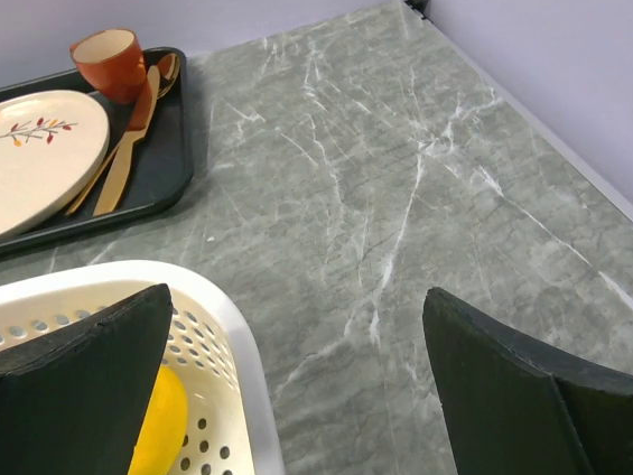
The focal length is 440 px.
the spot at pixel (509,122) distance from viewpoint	36 cm
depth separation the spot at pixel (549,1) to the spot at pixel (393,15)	14 cm
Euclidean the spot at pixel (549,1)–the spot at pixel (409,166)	17 cm
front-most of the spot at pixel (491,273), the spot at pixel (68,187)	the spot at pixel (491,273)
